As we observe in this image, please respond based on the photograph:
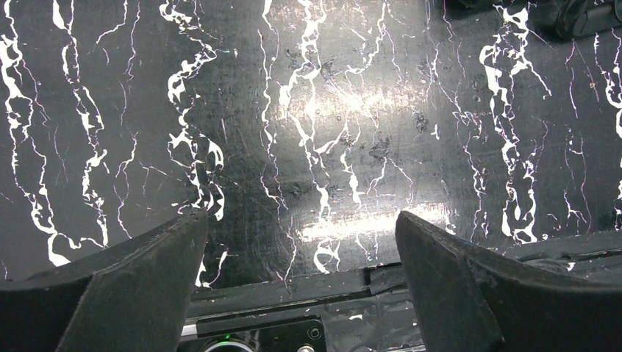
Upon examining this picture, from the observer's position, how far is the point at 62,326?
61 mm

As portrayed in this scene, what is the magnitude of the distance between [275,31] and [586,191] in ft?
1.236

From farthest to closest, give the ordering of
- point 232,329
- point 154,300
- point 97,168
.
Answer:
point 232,329 > point 97,168 > point 154,300

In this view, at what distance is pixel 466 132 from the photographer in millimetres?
336

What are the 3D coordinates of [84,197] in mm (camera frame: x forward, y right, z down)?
(303, -221, 21)

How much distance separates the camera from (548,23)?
33.9 centimetres

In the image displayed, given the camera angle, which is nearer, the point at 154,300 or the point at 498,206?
the point at 154,300

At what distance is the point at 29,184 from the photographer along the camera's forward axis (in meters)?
0.297

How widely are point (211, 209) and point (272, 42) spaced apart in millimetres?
176

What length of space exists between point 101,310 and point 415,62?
33.5cm

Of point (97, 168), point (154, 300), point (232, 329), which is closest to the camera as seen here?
point (154, 300)

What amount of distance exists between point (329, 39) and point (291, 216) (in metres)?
0.182

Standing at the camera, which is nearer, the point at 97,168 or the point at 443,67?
the point at 97,168

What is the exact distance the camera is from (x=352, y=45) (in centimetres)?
32.2

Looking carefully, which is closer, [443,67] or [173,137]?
[173,137]

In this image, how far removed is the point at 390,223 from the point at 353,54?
17.7 centimetres

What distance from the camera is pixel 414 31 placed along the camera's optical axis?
0.327 meters

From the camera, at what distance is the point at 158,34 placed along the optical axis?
0.997 ft

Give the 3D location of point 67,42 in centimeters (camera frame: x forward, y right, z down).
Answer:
(29.6, -23.2, -12.8)

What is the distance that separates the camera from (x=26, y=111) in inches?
11.61

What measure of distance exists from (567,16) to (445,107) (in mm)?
146

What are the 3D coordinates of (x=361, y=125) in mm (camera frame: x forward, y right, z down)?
(326, 51, -52)

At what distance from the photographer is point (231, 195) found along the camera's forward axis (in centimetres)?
31.6
